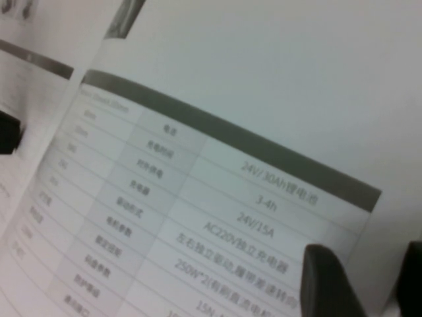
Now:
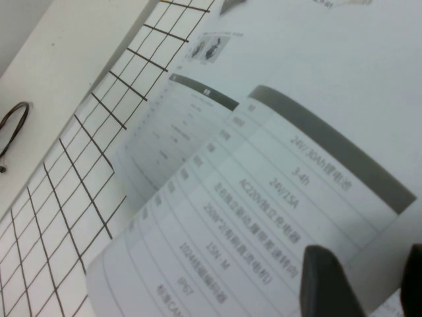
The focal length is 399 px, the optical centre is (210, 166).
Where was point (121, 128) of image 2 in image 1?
out of view
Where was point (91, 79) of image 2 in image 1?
out of view
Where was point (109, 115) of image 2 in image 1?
out of view
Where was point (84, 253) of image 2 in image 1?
out of view
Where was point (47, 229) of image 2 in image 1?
out of view
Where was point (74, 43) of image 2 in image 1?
out of view
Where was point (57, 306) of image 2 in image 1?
out of view
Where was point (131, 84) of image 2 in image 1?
out of view
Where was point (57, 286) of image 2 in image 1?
out of view
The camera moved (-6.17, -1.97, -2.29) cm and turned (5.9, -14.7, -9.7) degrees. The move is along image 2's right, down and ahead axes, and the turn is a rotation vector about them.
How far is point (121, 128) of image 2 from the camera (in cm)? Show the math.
Match in image 1: out of view, so can't triangulate
Depth: about 50.4 cm
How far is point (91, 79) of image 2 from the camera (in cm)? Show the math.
Match in image 1: out of view, so can't triangulate
Depth: about 63.1 cm
